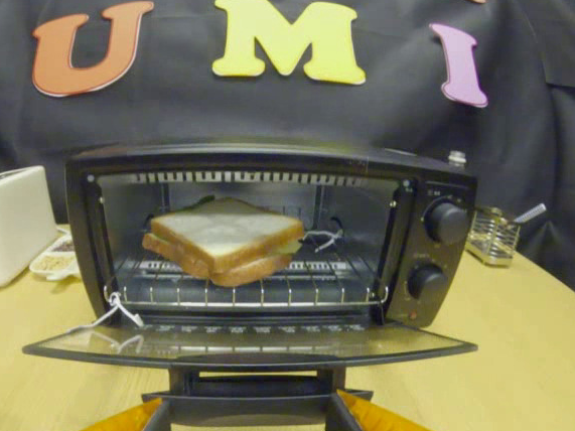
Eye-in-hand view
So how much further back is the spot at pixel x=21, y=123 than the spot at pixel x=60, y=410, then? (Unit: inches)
15.2 inches

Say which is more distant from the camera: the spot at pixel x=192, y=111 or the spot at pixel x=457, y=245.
the spot at pixel x=192, y=111

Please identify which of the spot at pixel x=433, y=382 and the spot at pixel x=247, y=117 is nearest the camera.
the spot at pixel x=433, y=382

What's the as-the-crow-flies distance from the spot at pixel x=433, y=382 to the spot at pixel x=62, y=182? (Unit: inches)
30.5 inches

